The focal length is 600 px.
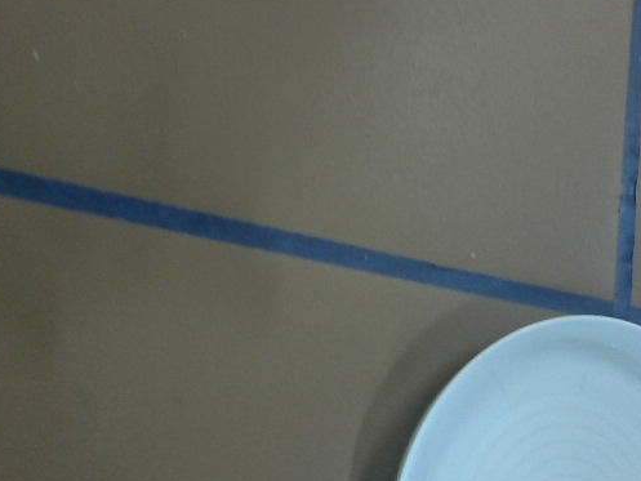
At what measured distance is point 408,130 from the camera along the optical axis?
0.881ft

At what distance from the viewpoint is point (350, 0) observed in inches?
10.51

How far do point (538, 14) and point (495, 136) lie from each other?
0.226ft

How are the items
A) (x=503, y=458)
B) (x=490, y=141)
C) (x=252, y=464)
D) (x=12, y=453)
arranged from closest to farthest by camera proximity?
(x=12, y=453) → (x=252, y=464) → (x=503, y=458) → (x=490, y=141)

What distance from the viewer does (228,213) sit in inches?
9.58

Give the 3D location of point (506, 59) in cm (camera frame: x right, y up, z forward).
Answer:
(8.9, 8.7, 28.6)

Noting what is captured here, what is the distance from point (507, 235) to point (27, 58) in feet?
0.708

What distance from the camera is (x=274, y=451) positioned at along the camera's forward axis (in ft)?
0.785

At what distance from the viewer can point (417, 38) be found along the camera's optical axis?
0.900 feet

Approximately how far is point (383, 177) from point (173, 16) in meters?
0.111

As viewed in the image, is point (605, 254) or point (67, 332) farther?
point (605, 254)

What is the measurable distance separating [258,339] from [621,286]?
17.8 cm

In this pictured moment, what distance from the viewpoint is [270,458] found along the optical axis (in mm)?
238

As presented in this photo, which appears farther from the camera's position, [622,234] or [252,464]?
[622,234]

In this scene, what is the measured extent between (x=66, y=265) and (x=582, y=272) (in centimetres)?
22.8

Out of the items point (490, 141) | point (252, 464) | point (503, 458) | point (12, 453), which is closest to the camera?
point (12, 453)

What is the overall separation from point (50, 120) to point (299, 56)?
10.5cm

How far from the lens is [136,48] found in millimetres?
239

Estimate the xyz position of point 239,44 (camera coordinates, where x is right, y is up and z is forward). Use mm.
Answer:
(-34, 83, 251)

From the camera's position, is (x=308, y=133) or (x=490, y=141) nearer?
(x=308, y=133)

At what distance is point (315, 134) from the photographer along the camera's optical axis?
0.256 m

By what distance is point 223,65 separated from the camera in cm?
24.8

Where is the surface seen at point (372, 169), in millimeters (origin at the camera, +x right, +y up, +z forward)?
(23, 31, 262)
